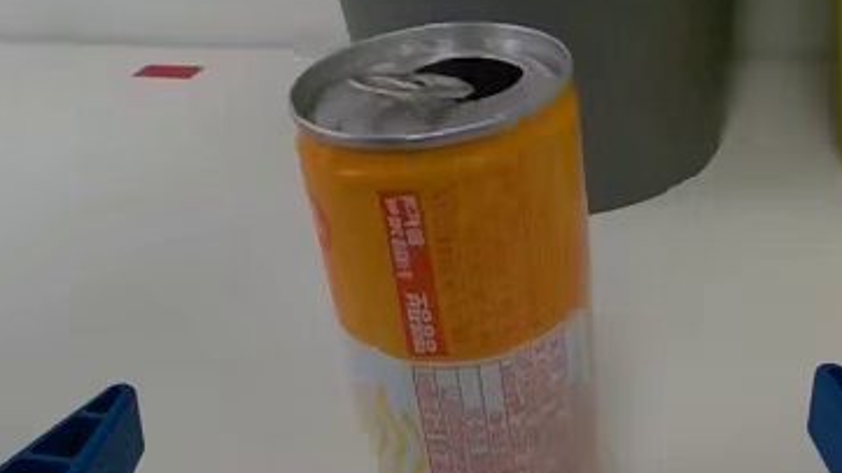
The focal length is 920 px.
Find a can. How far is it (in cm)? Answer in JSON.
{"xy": [446, 206], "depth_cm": 14.7}
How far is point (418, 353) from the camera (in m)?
0.161
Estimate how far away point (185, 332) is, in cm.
32.7
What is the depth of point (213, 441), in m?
0.275
